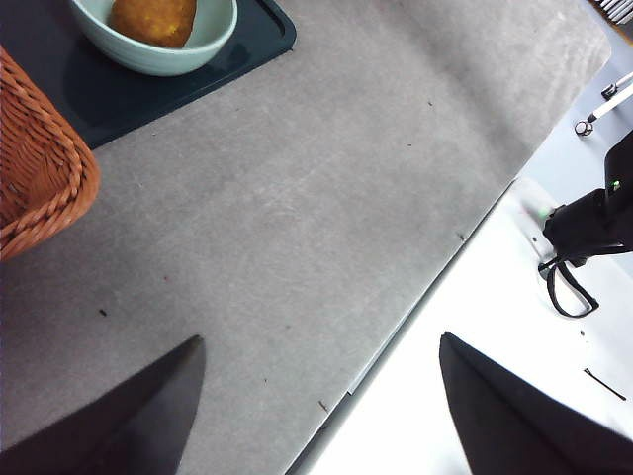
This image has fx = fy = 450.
In a list sorted by decreasing x-coordinate, would an object exactly at the image centre come after or before the rough brown fruit at (154, 22)? before
The rough brown fruit at (154, 22) would fall on which page of a book spread, left or right, if the image is printed as-is? left
